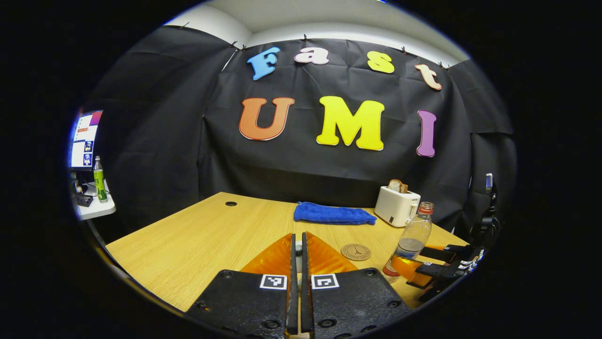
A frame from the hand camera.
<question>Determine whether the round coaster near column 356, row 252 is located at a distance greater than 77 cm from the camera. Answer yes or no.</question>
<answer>no</answer>
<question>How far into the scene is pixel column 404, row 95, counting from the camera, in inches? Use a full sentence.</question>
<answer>Relative to the camera, pixel column 404, row 95 sits at a depth of 24.0 in.</answer>
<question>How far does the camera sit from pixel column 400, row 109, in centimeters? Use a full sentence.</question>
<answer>Pixel column 400, row 109 appears at a camera distance of 62.0 cm.</answer>
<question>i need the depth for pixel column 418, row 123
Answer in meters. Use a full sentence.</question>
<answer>Measured from the camera, pixel column 418, row 123 is 0.595 m away.</answer>
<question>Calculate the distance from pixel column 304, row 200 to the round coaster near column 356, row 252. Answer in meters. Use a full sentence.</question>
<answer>Pixel column 304, row 200 and the round coaster near column 356, row 252 are 0.427 m apart.</answer>
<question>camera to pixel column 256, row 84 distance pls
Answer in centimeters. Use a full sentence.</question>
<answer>From the viewpoint of this photo, pixel column 256, row 84 is 75.7 cm away.</answer>
